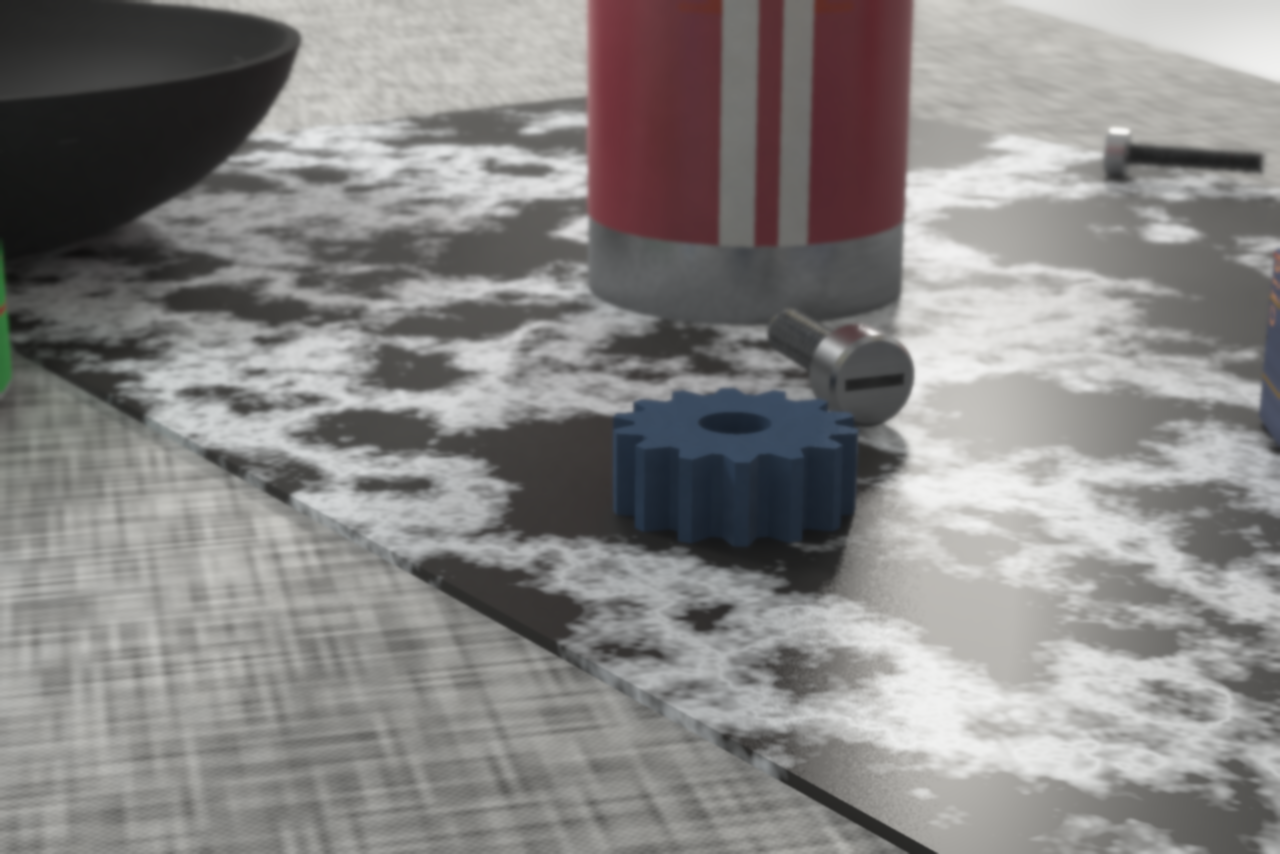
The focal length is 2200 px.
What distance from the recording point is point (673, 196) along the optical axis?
0.40 metres

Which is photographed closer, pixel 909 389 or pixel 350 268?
pixel 909 389

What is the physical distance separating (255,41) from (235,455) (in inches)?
7.79

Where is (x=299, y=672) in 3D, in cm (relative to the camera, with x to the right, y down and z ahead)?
(-4.1, 2.9, 26.3)

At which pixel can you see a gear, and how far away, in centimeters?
[734,465], 29.5 centimeters

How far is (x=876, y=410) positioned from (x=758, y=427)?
3.8cm

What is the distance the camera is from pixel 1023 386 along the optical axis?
0.37 metres

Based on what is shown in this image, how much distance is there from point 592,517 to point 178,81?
0.16 meters

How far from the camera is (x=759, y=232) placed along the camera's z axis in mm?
402

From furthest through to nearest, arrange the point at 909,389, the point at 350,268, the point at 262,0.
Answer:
the point at 262,0 → the point at 350,268 → the point at 909,389

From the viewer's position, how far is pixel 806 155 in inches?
15.70

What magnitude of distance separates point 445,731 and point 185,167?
0.23m

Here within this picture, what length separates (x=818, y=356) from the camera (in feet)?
1.14

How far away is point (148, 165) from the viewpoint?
432mm

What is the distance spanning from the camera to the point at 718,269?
405mm

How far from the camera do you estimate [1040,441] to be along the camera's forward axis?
1.124 ft

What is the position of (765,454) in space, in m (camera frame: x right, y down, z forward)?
(0.017, 0.004, 0.298)

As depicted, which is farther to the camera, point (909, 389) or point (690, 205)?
point (690, 205)
